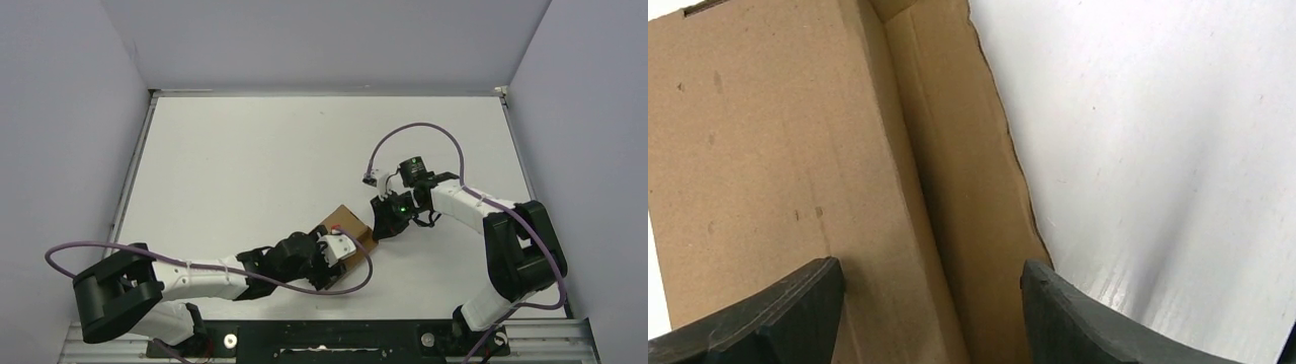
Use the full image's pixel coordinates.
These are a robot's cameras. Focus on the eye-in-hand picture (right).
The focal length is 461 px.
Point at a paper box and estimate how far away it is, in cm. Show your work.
Location: (788, 164)
Endpoints: (663, 284), (1024, 174)
Size in pixels = √((1024 − 663)² + (284 − 174)²) = 377 px
Physical size ≈ 14.0 cm
Depth = focal length × physical size ÷ size in pixels = 461 × 14.0 ÷ 377 = 17.1 cm
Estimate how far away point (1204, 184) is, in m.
0.187
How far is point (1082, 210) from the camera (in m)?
0.193
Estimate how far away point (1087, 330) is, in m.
0.086
